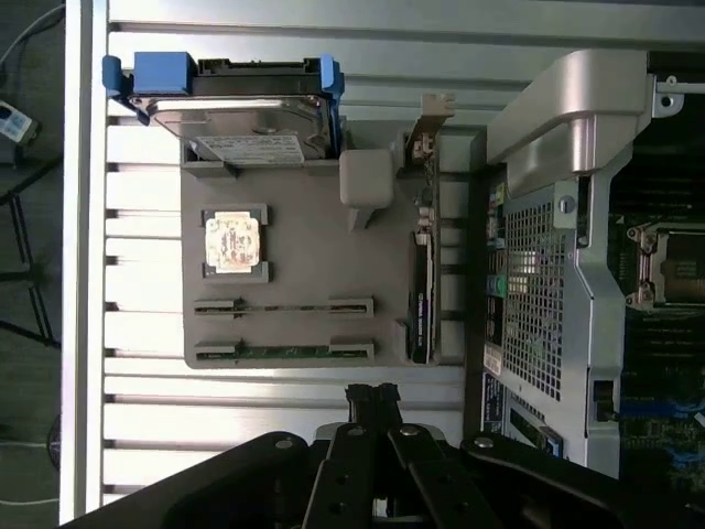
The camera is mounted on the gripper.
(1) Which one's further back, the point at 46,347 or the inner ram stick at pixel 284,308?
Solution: The point at 46,347.
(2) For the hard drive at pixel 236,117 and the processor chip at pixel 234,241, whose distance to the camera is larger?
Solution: The processor chip.
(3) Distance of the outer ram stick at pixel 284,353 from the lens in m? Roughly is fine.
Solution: 0.35 m.
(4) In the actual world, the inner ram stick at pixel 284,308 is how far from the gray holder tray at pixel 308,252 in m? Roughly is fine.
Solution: 0.05 m.
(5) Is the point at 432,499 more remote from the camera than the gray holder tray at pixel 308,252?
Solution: No.
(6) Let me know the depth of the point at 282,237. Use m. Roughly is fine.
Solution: 0.36 m.
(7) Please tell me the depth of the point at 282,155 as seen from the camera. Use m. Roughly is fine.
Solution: 0.31 m.
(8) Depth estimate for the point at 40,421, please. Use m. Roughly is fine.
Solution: 1.24 m.
